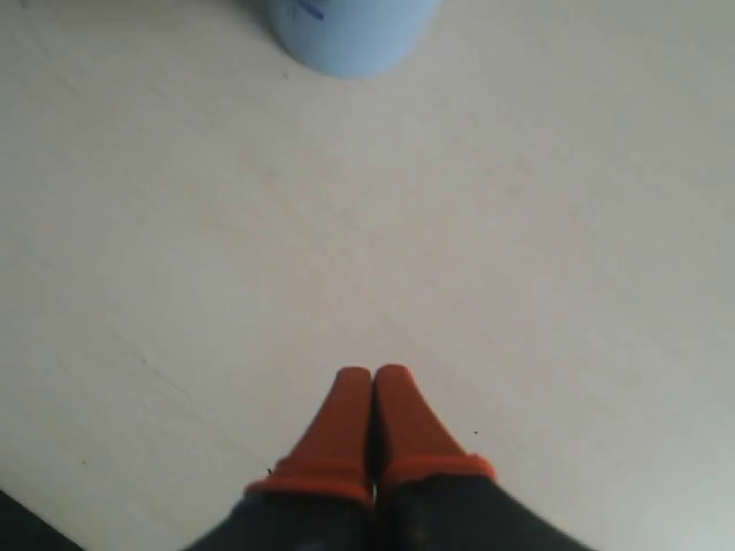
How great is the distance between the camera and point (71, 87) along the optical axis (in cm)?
29.0

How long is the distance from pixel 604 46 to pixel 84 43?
29.3 cm

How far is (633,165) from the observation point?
13.44 inches

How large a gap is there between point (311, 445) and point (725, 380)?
1.123ft

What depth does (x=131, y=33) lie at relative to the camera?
29.7 centimetres

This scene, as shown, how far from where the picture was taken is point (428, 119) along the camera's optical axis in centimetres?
32.1

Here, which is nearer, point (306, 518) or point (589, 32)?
point (306, 518)

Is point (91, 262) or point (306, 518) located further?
point (91, 262)

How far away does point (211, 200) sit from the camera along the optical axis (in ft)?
0.974

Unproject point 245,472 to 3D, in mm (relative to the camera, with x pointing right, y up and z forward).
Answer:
(-61, -111, 289)

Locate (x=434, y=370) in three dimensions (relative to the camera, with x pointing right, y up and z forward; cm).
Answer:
(3.8, -6.4, 31.0)

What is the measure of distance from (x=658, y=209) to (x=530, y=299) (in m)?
0.099

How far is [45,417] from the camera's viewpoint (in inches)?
10.84

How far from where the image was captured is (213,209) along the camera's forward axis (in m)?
0.297

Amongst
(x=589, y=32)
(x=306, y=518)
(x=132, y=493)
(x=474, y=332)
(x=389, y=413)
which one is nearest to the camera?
(x=306, y=518)

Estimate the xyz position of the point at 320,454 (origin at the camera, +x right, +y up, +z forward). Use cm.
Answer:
(-0.7, -2.9, 8.3)

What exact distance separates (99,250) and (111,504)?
0.124 metres

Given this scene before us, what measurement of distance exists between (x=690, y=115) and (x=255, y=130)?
10.37 inches

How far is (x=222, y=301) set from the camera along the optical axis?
294mm

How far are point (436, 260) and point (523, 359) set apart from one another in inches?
2.94

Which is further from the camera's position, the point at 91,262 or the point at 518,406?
the point at 518,406

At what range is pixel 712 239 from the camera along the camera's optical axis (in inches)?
13.66

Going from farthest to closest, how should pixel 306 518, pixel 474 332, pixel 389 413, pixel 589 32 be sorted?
pixel 589 32 > pixel 474 332 > pixel 389 413 > pixel 306 518
